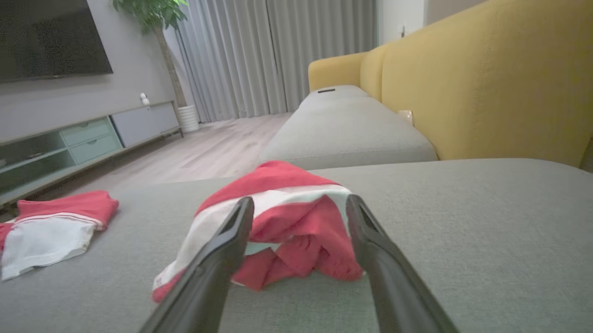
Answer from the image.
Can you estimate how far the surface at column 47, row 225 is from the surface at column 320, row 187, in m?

About 0.447 m.

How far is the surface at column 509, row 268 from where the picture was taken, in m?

About 0.201 m.

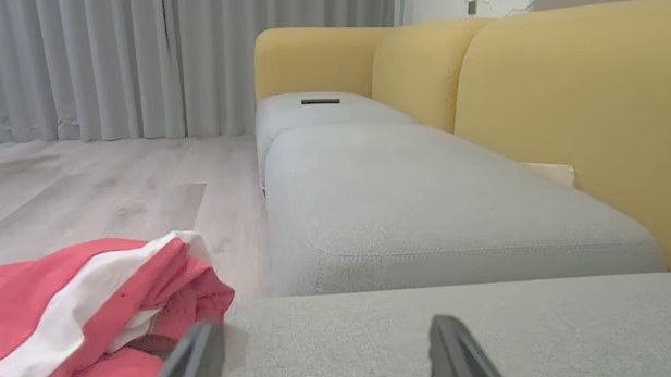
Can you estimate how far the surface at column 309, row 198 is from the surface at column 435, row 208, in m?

About 0.230 m.

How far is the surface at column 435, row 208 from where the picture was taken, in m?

About 0.830 m.

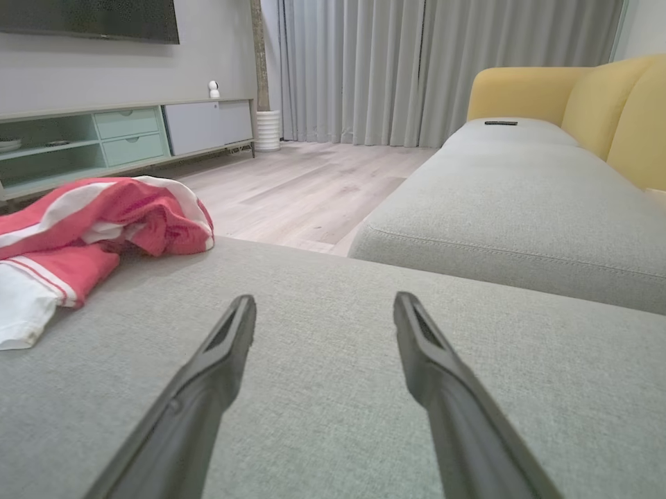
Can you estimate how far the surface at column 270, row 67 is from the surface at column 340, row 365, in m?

About 4.005 m.

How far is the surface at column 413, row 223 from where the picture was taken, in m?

About 0.597 m.

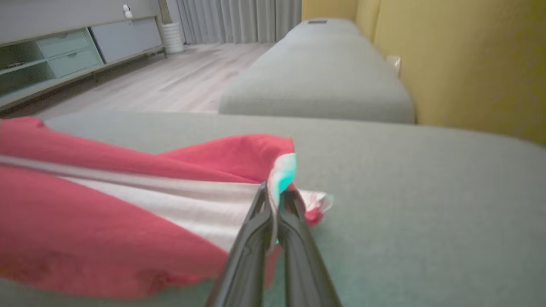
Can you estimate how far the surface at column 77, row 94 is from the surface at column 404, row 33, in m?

About 2.497 m.

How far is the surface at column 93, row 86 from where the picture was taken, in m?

About 1.989 m.

